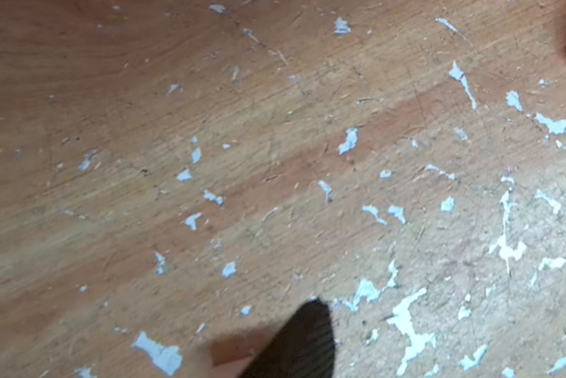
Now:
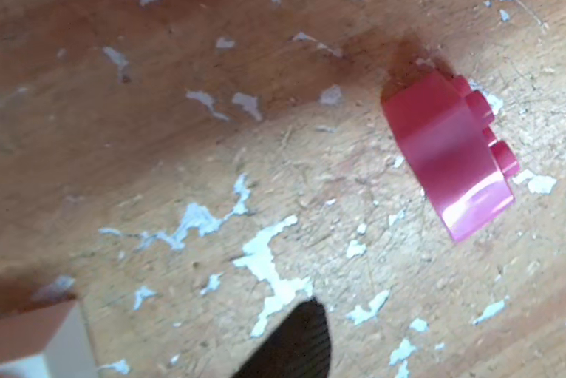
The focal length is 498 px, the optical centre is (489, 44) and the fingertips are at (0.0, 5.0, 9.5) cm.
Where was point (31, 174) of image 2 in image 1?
[276, 261]
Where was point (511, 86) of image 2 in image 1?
out of view
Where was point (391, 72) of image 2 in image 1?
[485, 187]
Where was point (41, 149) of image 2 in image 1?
[282, 245]
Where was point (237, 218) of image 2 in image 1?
[389, 290]
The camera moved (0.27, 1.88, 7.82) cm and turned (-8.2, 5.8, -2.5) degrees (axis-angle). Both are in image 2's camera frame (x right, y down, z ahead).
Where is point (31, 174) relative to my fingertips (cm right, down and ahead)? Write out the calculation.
Same point in image 1: (276, 261)
Lens distortion: small
Without the rotation = (276, 261) rotated by (8.2, -5.8, 2.5) degrees = (218, 179)
Shift in x = 218 - 31 = 187 px
Pixels from centre = 218 - 489 = -271 px
Depth = (focal length * move right - pixels from centre * move ahead) / shift = (498 * 0.27 - (-271) * 7.82) / 187 = (134.46 - (-2119.22)) / 187 = 2253.68 / 187 = 12.1 cm
Right of the camera ~ -11.2 cm
Down from the camera ~ 2.9 cm
Offset = (right, down, depth) - fingertips = (-11.2, 2.9, 12.1) - (0.0, 5.0, 9.5) = (-11.2, -2.1, 2.6) cm
Between the fingers? no
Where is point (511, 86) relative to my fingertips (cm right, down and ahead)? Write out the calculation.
Same point in image 1: out of view, so can't triangulate
Estimated depth ~ 15.9 cm
Right of the camera = (x - centre x) * depth / focal length = (511 - 489) * 15.9 / 498 = 0.7 cm
Down from the camera = (y - centre y) * depth / focal length = (86 - 44) * 15.9 / 498 = 1.3 cm
Offset = (right, down, depth) - fingertips = (0.7, 1.3, 15.9) - (0.0, 5.0, 9.5) = (0.7, -3.7, 6.4) cm
Between the fingers? no
